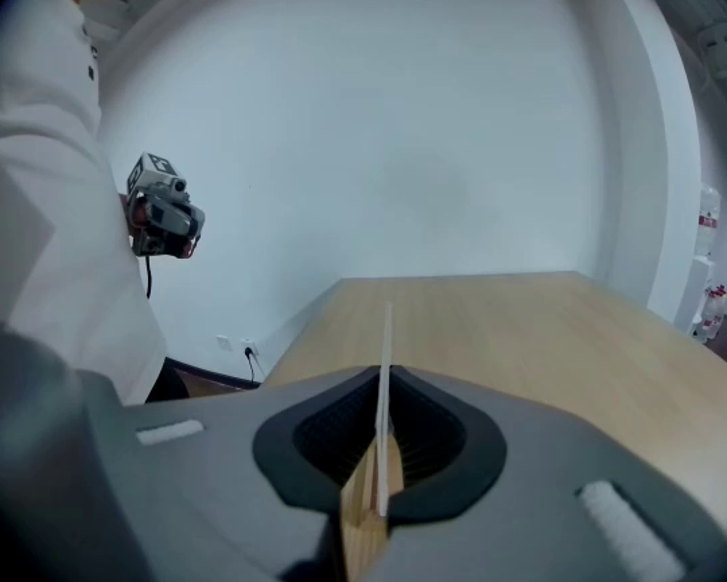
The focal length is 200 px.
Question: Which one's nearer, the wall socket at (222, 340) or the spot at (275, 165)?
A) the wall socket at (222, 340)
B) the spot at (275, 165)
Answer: B

